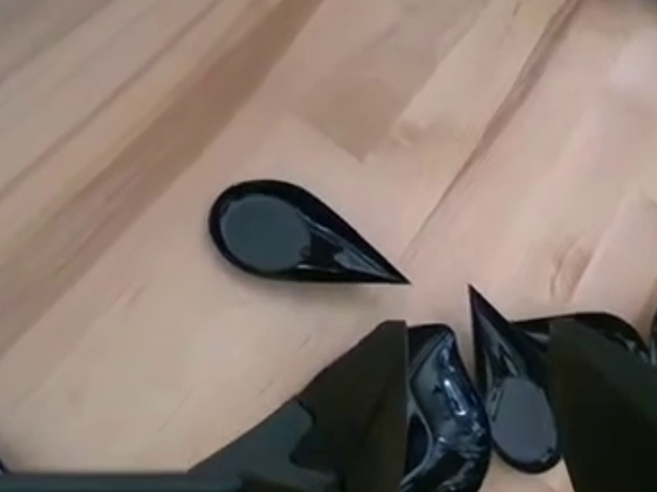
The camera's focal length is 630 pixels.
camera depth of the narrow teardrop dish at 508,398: 296 mm
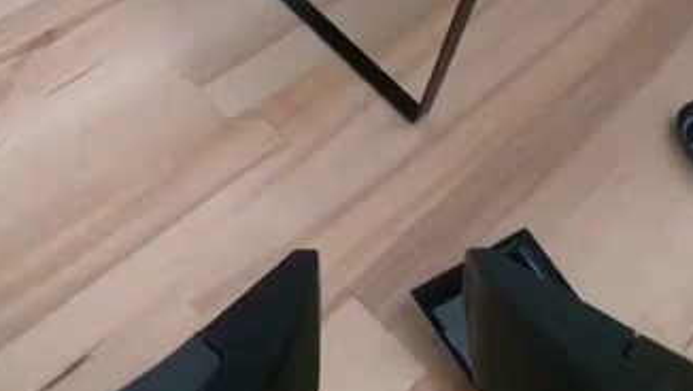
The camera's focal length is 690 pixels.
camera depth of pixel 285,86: 329 mm
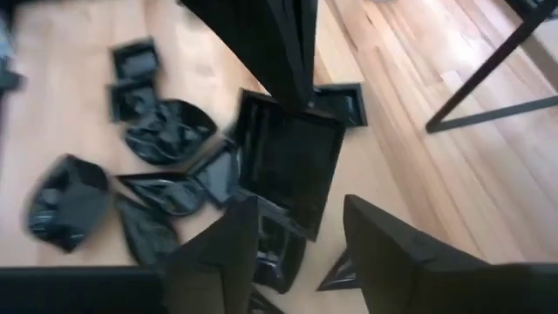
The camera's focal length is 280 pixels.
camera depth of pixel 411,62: 377 mm
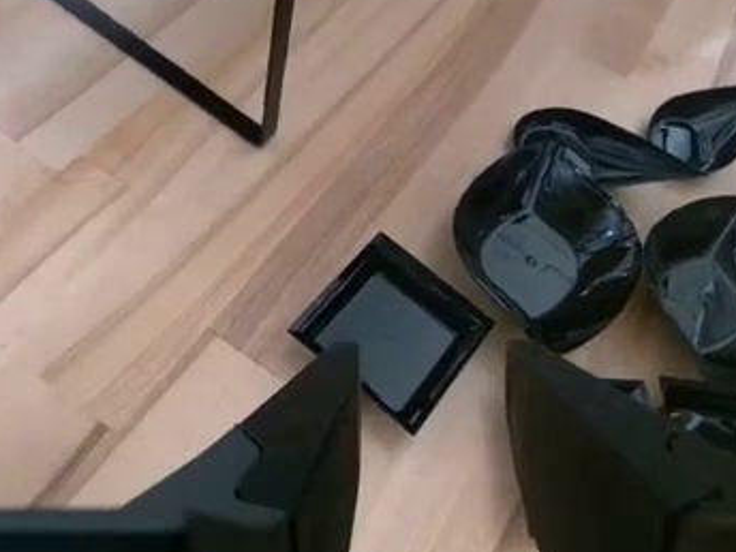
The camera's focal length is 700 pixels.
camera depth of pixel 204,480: 65 mm
